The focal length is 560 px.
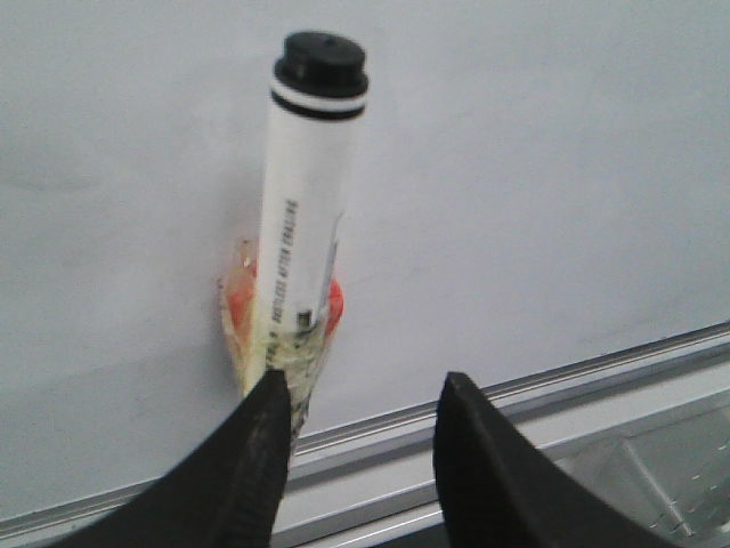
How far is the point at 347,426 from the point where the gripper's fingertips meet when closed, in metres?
0.085

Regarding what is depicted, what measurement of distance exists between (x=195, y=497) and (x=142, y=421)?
0.100m

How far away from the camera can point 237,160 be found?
0.114 m

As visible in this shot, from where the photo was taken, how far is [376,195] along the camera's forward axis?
0.430 feet

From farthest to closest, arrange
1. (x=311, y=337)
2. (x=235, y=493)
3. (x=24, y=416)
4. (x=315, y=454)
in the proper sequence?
(x=315, y=454) → (x=24, y=416) → (x=311, y=337) → (x=235, y=493)

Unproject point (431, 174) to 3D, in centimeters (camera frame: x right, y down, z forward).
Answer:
(1.6, -1.8, 13.2)

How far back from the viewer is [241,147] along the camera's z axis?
0.367 feet

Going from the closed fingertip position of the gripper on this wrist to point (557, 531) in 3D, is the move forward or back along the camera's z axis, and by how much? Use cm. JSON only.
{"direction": "back", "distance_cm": 5.1}

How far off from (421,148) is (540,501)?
0.078m

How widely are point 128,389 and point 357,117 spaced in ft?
0.328

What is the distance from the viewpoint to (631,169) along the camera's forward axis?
155mm

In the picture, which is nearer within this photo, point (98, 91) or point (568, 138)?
point (98, 91)

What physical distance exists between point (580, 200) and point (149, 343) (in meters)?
0.119

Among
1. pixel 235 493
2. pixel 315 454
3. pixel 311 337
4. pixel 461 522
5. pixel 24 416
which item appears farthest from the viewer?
pixel 315 454

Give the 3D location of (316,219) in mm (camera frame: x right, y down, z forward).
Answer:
(-9, -6, 104)

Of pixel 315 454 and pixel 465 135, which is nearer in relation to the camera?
pixel 465 135

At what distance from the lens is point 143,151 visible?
106 mm

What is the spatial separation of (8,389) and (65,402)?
0.014 metres

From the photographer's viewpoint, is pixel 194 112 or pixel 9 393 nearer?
pixel 194 112

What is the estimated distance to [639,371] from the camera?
0.762 feet

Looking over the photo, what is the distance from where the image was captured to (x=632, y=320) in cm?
21.2

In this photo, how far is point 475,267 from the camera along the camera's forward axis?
0.160m

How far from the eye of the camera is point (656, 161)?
6.14 inches

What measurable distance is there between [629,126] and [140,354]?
0.446ft

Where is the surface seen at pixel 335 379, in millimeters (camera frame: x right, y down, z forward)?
(-9, 40, 175)

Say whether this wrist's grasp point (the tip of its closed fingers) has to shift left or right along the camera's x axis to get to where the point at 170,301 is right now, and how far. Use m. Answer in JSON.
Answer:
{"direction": "left", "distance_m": 0.046}

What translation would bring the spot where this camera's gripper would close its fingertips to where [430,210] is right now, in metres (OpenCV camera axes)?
(0.017, -0.043, 0.023)
